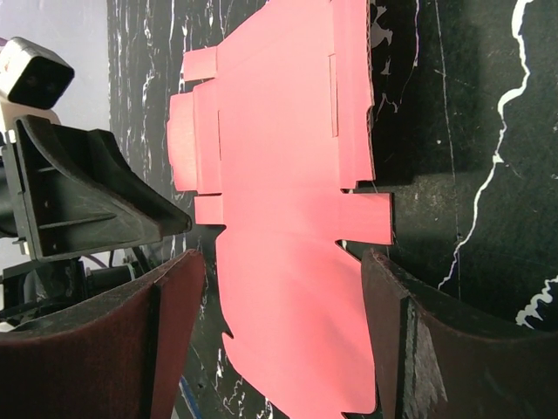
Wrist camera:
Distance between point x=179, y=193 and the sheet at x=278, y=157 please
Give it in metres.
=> 0.186 metres
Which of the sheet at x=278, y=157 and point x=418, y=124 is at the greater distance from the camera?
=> The sheet at x=278, y=157
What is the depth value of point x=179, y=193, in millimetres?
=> 362 millimetres
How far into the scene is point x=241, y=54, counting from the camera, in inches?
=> 9.0 inches
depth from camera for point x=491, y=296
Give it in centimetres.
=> 11.0 centimetres
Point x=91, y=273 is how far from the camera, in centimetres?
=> 49.7 centimetres
